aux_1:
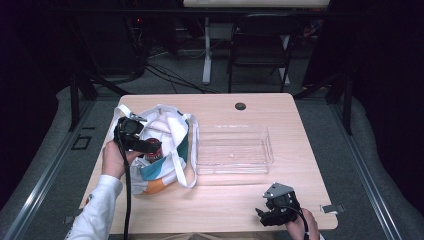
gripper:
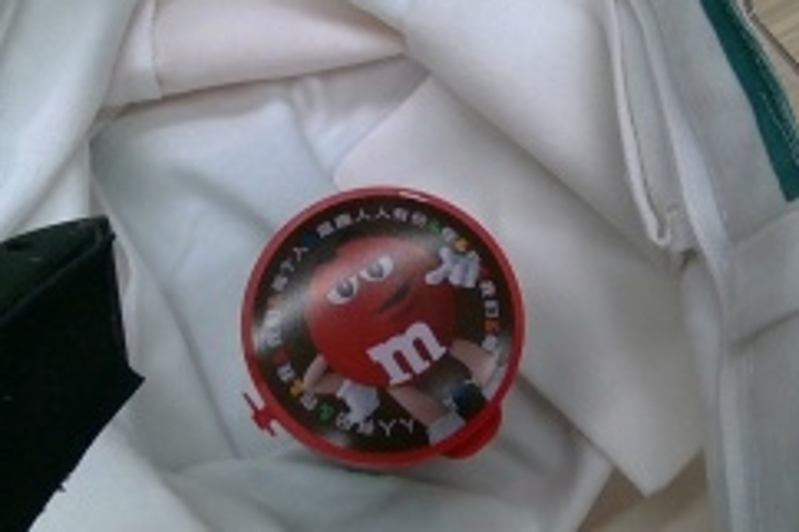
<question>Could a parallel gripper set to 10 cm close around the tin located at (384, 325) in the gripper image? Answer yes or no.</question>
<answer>Yes</answer>
